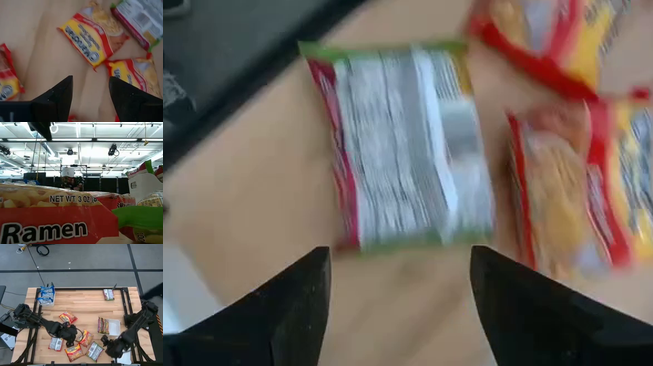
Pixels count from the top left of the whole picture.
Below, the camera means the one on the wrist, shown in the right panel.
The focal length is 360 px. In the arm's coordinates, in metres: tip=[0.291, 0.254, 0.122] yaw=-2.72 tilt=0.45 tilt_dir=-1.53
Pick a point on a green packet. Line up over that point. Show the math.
Green packet: pixel (407, 141)
Going straight down, the gripper lands at: (358, 239)
Gap right in the picture ≈ 0.028 m
Gap up in the picture ≈ 0.058 m
Picture right, in the arm's axes = (cos(yaw), sin(yaw)) = (cos(-2.72), sin(-2.72)) = (-0.912, -0.409)
Picture up, in the arm's axes = (-sin(yaw), cos(yaw)) = (0.409, -0.912)
Move = gap right · picture right + gap up · picture up = 0.028 · (-0.912, -0.409) + 0.058 · (0.409, -0.912) = (-0.002, -0.064) m
New position = tip + move = (0.291, 0.254) + (-0.002, -0.064) = (0.289, 0.190) m
Distance to move = √((-0.002)² + (-0.064)²) = 0.064 m
Lined up before moving (within 0.02 m)? 0.064 ≥ 0.02, so no
